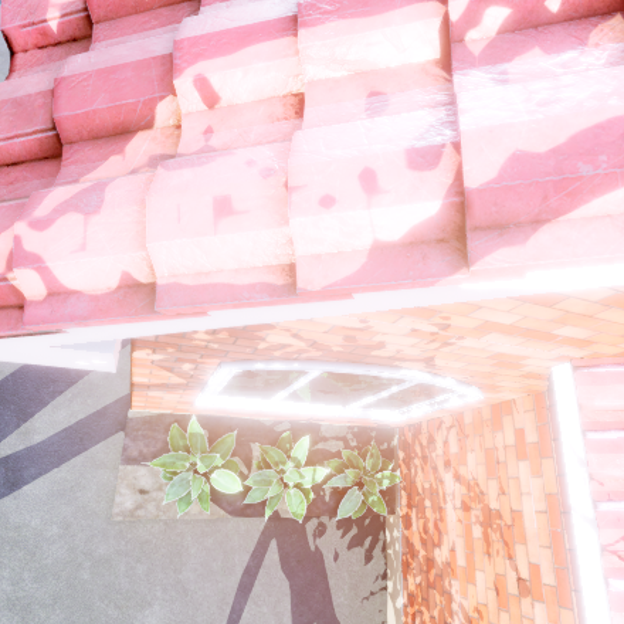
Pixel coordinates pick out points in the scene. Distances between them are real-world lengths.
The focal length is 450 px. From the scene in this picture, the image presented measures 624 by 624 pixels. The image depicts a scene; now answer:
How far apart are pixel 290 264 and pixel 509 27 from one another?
810mm

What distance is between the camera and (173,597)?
4.25 metres

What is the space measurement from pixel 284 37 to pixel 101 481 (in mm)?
4322

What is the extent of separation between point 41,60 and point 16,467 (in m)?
3.67

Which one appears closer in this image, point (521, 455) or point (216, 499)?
point (521, 455)

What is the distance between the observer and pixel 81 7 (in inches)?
73.9

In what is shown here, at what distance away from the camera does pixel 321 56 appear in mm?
1309

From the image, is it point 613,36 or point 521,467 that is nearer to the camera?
point 613,36

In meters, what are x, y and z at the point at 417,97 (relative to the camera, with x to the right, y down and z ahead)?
(0.28, -0.56, 1.22)

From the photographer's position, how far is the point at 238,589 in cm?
444

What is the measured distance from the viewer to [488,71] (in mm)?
1140

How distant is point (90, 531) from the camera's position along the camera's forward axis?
167 inches

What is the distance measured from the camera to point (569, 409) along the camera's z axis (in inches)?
99.1

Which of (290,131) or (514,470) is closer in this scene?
(290,131)

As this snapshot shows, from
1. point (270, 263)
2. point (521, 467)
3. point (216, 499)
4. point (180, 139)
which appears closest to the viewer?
point (270, 263)

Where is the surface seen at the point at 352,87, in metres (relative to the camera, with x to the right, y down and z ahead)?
(0.12, -0.61, 1.29)

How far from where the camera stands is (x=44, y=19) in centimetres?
193

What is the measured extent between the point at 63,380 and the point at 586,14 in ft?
16.0

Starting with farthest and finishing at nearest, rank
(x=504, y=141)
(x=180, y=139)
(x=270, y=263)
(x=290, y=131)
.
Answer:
1. (x=180, y=139)
2. (x=290, y=131)
3. (x=270, y=263)
4. (x=504, y=141)

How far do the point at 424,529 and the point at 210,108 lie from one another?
14.4ft

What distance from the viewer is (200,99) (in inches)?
57.3

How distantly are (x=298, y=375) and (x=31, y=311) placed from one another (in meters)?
1.96

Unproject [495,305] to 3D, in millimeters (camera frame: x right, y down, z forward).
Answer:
(789, -23, 1872)
